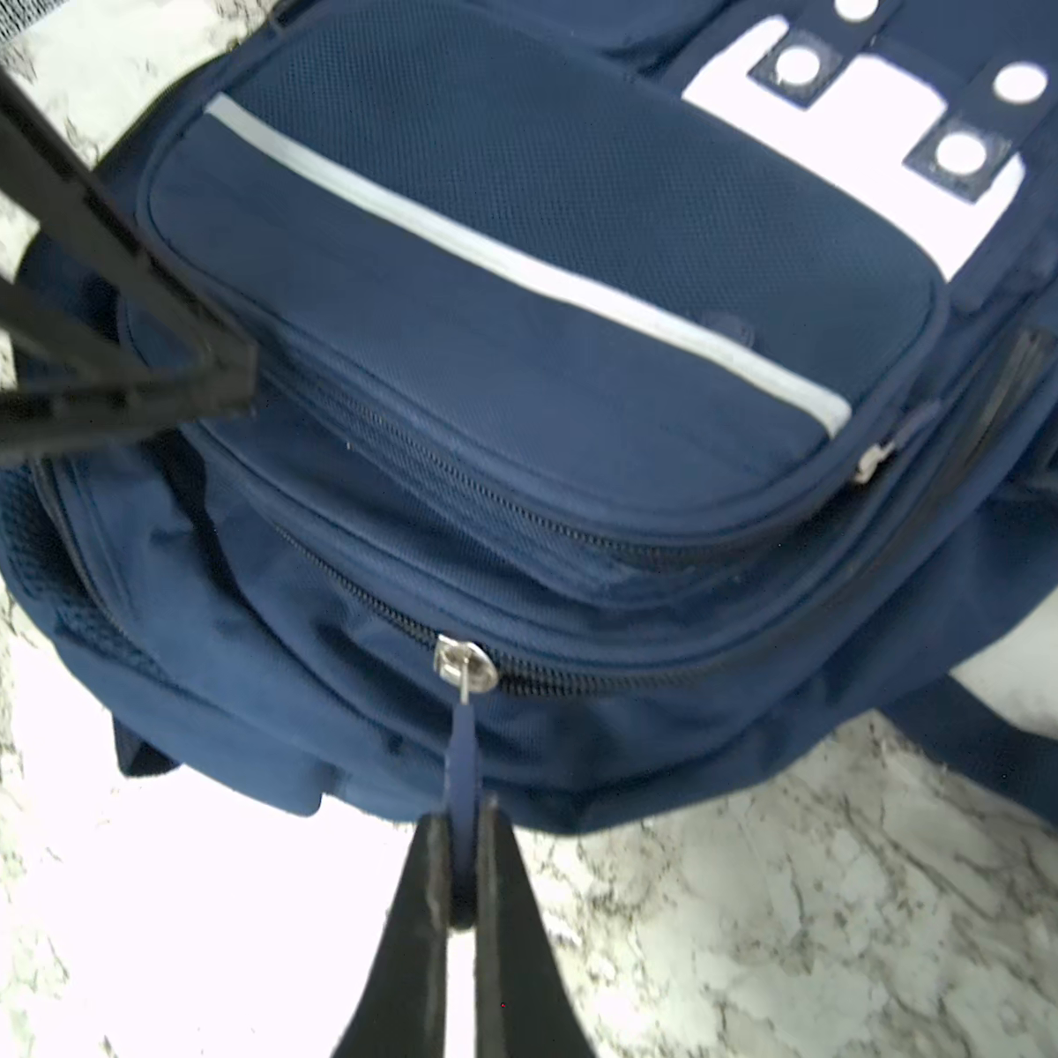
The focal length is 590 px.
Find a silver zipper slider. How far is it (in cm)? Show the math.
Position in the image: (465, 666)
Edge pixels: (438, 638), (487, 691)
Apparent span = sqrt((487 - 438)**2 + (691 - 638)**2) = 72 px
Physical span ~ 1.6 cm
Depth = focal length * physical span / apparent span = 590 * 1.6 / 72 = 13.1 cm
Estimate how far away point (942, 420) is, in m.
0.148
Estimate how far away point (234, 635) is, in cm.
15.0
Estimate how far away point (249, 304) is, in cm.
15.0
